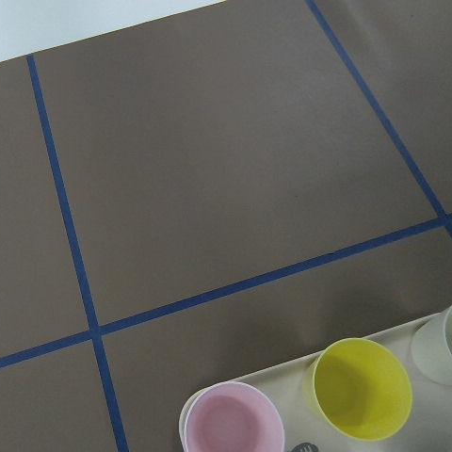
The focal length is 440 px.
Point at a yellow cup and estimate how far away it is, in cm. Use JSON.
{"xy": [356, 386], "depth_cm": 40.7}
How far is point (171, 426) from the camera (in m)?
0.417
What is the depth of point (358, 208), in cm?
49.3
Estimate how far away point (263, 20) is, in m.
0.609
